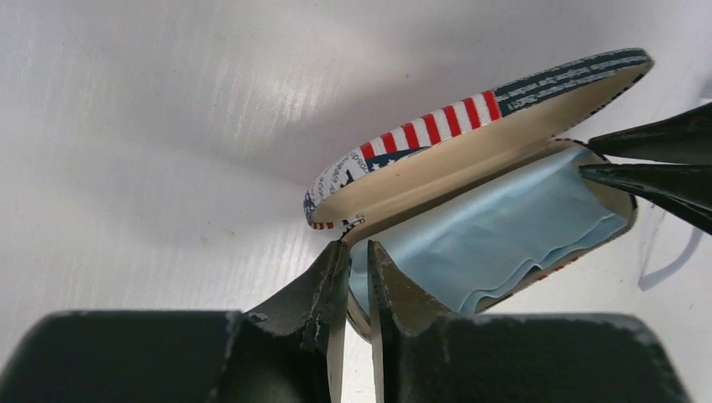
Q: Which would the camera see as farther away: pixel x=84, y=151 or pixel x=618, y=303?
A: Pixel x=618, y=303
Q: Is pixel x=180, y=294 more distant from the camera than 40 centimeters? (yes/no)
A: No
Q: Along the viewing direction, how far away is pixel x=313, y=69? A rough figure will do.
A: 15 centimeters
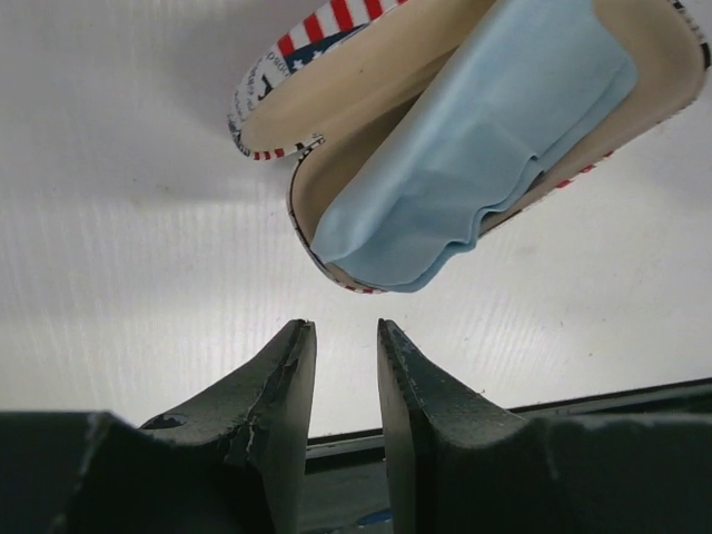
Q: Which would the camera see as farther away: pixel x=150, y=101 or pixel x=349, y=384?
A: Pixel x=349, y=384
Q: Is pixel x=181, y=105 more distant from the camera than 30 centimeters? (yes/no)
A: No
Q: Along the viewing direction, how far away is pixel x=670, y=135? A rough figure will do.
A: 24 centimeters
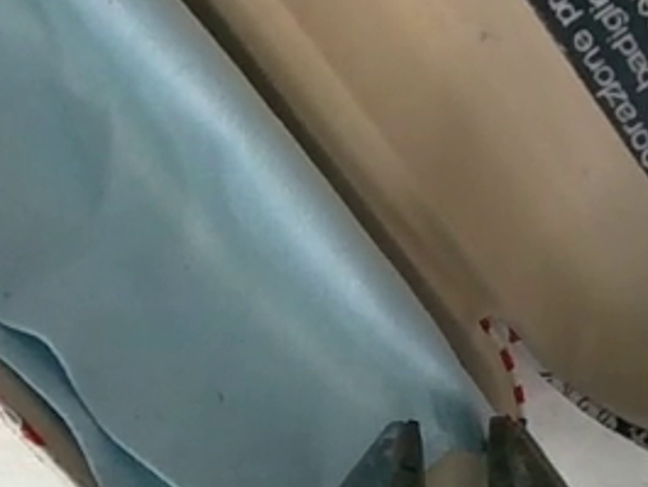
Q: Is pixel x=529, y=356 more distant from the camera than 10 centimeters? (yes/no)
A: Yes
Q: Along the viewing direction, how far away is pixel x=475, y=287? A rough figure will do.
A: 15 centimeters
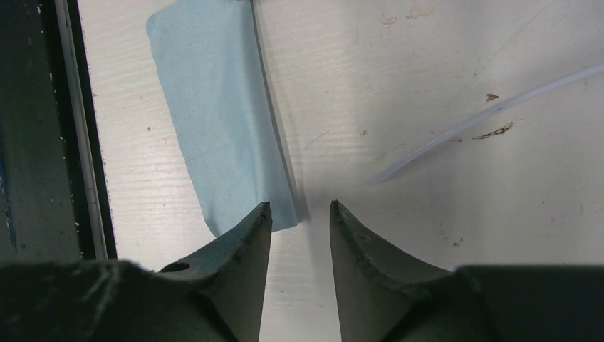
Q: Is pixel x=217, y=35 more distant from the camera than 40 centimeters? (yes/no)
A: No
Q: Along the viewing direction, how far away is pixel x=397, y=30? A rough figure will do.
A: 15 centimeters
